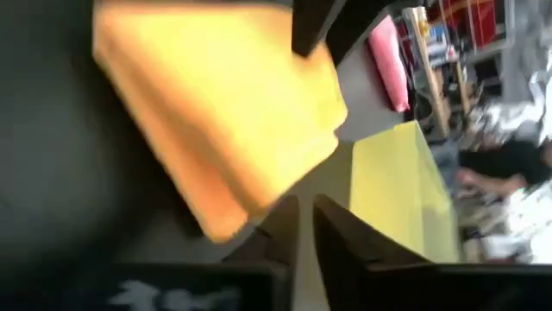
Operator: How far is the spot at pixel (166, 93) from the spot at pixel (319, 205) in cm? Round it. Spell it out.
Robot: Seven centimetres.
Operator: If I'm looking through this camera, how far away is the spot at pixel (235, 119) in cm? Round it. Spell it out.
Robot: Twelve centimetres.
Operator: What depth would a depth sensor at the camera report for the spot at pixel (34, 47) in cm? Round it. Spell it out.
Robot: Nine centimetres.
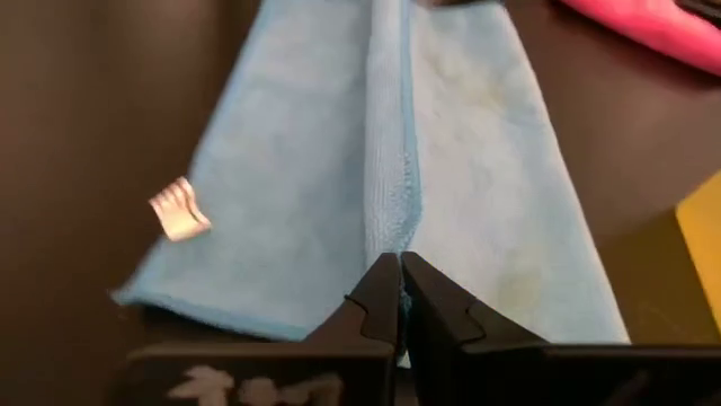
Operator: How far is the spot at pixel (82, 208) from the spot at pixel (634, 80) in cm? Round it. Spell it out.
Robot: Forty-four centimetres.
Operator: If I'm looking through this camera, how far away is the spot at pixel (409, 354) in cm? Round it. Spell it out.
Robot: Nine centimetres.
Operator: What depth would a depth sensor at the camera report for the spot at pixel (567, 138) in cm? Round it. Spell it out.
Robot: Twenty-seven centimetres.
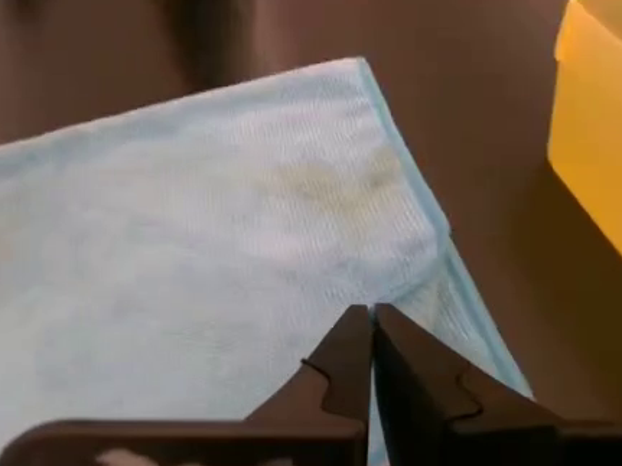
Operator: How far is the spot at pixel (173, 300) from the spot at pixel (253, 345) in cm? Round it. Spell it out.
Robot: Four centimetres.
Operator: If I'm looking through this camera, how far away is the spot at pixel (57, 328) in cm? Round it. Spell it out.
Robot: Eighteen centimetres.
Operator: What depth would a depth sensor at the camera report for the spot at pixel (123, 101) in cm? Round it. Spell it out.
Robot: Twenty-five centimetres.
